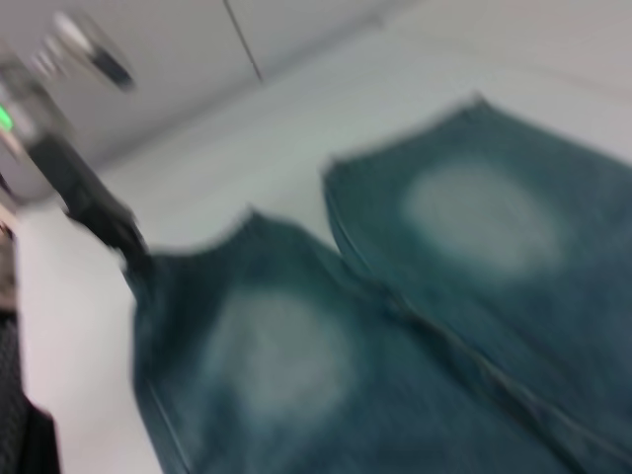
Input: How far is the point at (7, 156) from me, looking through this camera, in metres? Answer in a sentence.
Output: It's roughly 0.819 m from the lens.
Input: Which of these is closer to the viewer: the point at (495, 24) or the point at (101, 373)? Tell me briefly.
Output: The point at (101, 373), I think.
Input: Looking at this photo, what's the depth of the point at (288, 425), in metres? Tell me briefly.
Output: Estimated at 0.402 m.
Input: Which is farther out, the point at (497, 352) or the point at (589, 432)? Answer in a sentence.
Output: The point at (497, 352), it's more distant.
Input: Estimate the camera's range to the point at (484, 83). Answer in metres. Tell me briefly.
Output: Somewhere near 0.668 m.
